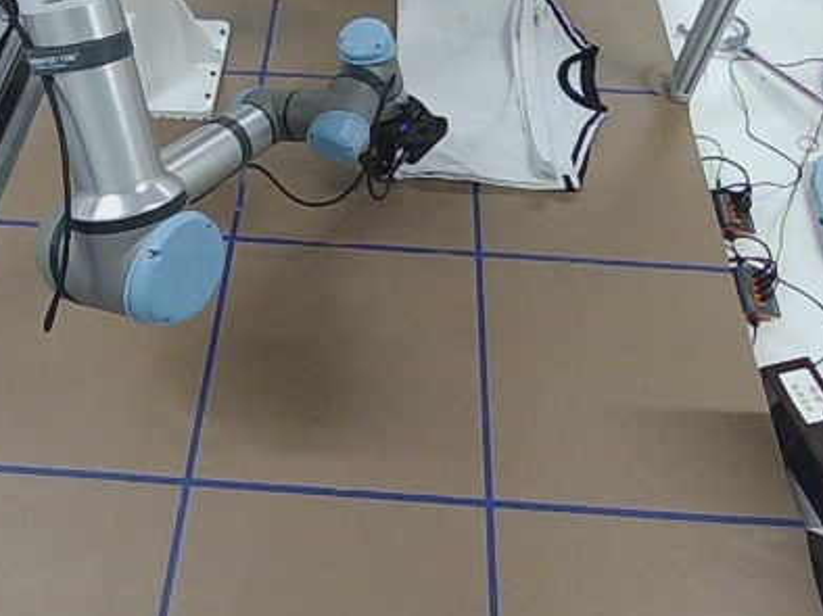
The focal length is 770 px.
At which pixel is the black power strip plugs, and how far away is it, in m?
(757, 285), 1.289 m
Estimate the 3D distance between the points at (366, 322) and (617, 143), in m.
0.597
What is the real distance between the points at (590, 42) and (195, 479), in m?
1.137
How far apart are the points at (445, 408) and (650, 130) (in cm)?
68.7
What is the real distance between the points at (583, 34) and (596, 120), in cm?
25.8
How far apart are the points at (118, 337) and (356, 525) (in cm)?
44.8
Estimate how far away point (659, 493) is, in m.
1.016
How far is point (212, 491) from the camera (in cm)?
101.8
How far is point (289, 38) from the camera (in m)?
1.552
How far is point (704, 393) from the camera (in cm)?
110.2
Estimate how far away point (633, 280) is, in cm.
121.8
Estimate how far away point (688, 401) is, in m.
1.095
